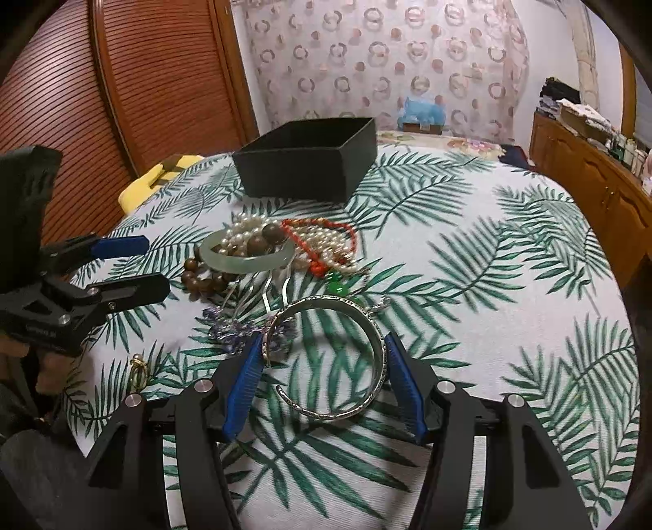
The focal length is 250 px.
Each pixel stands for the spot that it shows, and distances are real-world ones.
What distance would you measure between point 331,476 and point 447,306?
0.379ft

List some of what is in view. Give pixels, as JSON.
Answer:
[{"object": "patterned curtain", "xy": [408, 61]}]

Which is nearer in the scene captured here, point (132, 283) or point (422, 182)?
point (132, 283)

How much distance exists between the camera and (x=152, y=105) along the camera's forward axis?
656 millimetres

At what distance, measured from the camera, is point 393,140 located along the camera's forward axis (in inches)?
44.19

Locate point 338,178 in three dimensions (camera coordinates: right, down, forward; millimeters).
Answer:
(12, -86, 214)

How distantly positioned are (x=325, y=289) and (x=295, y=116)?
2310 mm

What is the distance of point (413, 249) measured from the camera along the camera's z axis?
0.178m

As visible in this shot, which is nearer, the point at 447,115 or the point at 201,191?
the point at 201,191

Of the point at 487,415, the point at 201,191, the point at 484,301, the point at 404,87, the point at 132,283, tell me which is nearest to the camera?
the point at 487,415

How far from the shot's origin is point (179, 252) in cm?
22.6

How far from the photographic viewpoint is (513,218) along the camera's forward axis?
18.6 centimetres

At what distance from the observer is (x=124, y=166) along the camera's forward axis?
2.171 feet

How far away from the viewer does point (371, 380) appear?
12.0 cm

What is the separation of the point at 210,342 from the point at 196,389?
0.282ft

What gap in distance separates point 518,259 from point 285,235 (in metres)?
0.180

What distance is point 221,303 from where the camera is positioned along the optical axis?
17.0 cm

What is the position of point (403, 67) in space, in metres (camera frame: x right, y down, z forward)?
(0.608, -1.601, 1.373)
